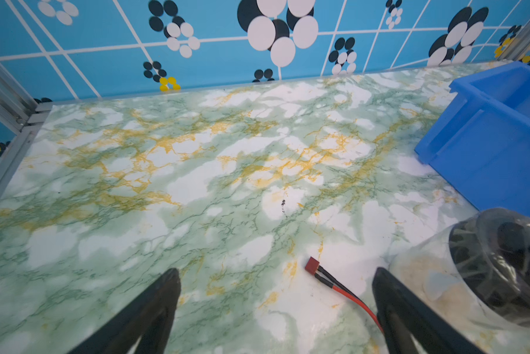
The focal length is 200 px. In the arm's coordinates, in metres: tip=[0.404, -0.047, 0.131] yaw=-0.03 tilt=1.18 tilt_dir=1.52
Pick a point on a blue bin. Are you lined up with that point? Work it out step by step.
Blue bin: at (483, 144)
Where the gripper would land if it went straight down: (263, 313)
Offset right in the image ≈ 0.264 m
Offset up in the image ≈ 0.150 m
Image right, in the arm's axes = (cos(yaw), sin(yaw)) = (cos(-0.03), sin(-0.03)) = (1.000, -0.030)
Image up, in the arm's axes = (-sin(yaw), cos(yaw)) = (0.030, 1.000)
Move = offset right × image right + offset up × image up = 0.264 × (1.000, -0.030) + 0.150 × (0.030, 1.000) = (0.269, 0.142) m
New position = tip + move = (0.404, -0.047) + (0.269, 0.142) = (0.673, 0.095) m
Length of the move = √(0.269² + 0.142²) = 0.304 m
Lined up (within 0.02 m)? 0.304 ≥ 0.02, so no
